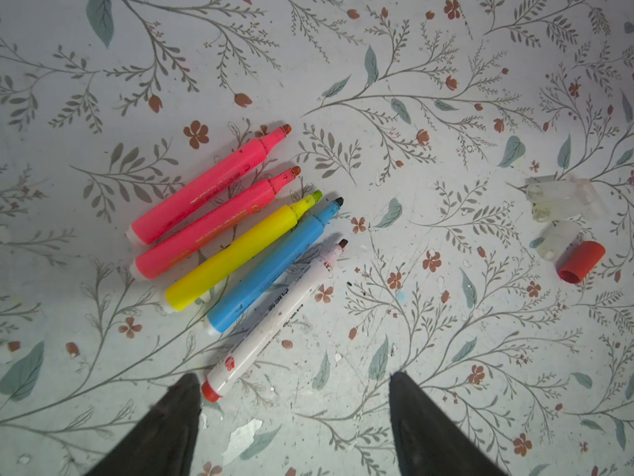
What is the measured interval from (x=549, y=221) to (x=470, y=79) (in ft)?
0.453

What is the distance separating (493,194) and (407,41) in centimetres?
13.9

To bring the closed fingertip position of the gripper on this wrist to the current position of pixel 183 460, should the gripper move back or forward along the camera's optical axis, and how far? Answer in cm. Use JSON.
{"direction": "back", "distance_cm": 1.9}

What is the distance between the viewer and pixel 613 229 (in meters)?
0.278

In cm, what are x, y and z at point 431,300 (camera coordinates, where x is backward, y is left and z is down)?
(-22.1, -9.1, 4.7)

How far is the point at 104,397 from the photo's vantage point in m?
0.155

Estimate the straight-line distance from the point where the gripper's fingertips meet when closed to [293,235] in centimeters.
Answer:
10.1

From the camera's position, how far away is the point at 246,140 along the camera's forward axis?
183 millimetres

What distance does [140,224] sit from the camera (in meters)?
0.152

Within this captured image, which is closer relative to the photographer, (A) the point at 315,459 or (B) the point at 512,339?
(A) the point at 315,459

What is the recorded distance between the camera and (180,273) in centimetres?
16.9

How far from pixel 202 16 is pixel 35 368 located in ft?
0.769

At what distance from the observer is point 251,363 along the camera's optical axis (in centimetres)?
17.3

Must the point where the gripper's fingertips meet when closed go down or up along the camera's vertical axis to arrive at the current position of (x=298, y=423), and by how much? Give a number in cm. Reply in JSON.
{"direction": "down", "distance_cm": 7.2}

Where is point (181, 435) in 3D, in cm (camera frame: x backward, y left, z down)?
(-7.6, 4.0, 5.4)

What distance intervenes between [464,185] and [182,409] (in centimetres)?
24.2

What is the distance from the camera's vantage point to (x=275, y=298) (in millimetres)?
186

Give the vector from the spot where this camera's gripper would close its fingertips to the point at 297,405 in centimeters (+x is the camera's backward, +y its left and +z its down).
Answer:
(-9.5, 0.6, 6.0)

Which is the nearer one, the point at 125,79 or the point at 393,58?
the point at 125,79

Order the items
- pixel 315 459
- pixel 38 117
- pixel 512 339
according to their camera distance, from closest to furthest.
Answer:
pixel 38 117 → pixel 315 459 → pixel 512 339

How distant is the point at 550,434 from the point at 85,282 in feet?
1.257

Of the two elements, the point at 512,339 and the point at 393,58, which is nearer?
the point at 393,58

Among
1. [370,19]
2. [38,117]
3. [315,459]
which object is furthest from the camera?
[370,19]

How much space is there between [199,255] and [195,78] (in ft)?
0.369

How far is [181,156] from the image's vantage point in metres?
0.171

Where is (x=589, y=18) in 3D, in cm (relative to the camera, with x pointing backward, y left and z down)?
(-27.8, -26.2, -19.8)

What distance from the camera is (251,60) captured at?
0.186 meters
